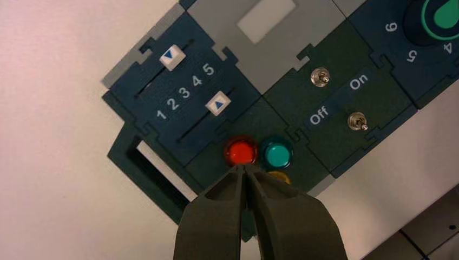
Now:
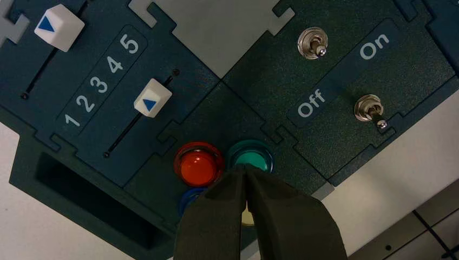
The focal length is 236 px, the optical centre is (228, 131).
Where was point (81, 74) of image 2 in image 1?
[174, 85]
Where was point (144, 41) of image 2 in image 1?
[217, 68]
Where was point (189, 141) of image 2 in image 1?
[236, 135]
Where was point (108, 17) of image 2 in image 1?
[199, 53]
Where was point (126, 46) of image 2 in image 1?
[206, 70]
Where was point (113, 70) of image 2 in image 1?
[195, 84]
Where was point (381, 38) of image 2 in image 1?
[362, 77]
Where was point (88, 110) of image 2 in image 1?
[173, 108]
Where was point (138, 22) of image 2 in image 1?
[216, 57]
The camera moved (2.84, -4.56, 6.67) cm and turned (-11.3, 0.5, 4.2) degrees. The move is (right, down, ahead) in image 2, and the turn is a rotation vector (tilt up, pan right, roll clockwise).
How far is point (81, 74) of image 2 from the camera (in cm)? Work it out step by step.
Same point in image 1: (174, 85)
Lens distortion: small
Corrected for the turn = (174, 85) rotated by (11.3, -0.5, -4.2) degrees = (163, 39)
Shift in x = 163 - 81 = 82 px
Pixels from centre = 163 - 228 = -65 px
Depth = (focal length * move right - pixels from centre * move ahead) / shift = (236 * 2.84 - (-65) * 6.67) / 82 = (670.24 - (-433.55)) / 82 = 1103.79 / 82 = 13.5 cm
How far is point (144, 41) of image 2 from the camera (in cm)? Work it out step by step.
Same point in image 1: (217, 68)
Lens distortion: small
Corrected for the turn = (217, 68) rotated by (11.3, -0.5, -4.2) degrees = (207, 16)
Shift in x = 207 - 144 = 63 px
Pixels from centre = 207 - 228 = -21 px
Depth = (focal length * move right - pixels from centre * move ahead) / shift = (236 * 2.84 - (-21) * 6.67) / 63 = (670.24 - (-140.07)) / 63 = 810.31 / 63 = 12.9 cm
